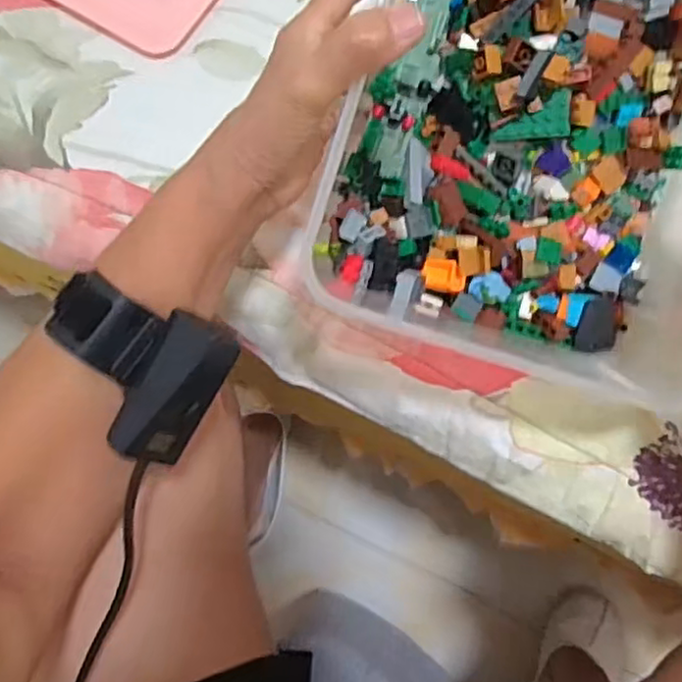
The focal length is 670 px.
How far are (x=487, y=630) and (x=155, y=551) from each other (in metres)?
0.568

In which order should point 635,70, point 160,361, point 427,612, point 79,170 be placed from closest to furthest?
point 160,361 → point 635,70 → point 79,170 → point 427,612

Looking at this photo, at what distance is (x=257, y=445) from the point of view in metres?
0.784

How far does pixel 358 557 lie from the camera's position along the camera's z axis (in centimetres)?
86.6

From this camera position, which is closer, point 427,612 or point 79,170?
point 79,170

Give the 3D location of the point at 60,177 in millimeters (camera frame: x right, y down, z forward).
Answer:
(-192, -114, 469)

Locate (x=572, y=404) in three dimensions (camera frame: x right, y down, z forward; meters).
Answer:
(0.148, 0.040, 0.417)

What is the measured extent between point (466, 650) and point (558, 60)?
0.702 meters

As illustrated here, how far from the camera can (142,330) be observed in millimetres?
321

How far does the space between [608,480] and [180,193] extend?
1.006ft

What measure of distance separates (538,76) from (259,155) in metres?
0.173

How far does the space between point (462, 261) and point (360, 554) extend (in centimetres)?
57.0

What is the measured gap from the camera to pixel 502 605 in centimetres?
83.5

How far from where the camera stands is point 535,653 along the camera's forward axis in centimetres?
80.4

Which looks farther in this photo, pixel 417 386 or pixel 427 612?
pixel 427 612

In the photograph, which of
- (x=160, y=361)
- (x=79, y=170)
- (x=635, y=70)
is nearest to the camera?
(x=160, y=361)

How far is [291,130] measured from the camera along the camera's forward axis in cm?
30.5

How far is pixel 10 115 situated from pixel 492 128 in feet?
1.111

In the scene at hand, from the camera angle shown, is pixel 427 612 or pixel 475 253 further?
pixel 427 612

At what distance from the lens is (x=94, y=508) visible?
336 millimetres

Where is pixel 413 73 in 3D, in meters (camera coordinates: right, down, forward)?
(0.043, -0.156, 0.378)

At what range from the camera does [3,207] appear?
1.576 feet

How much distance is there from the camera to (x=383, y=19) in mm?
275
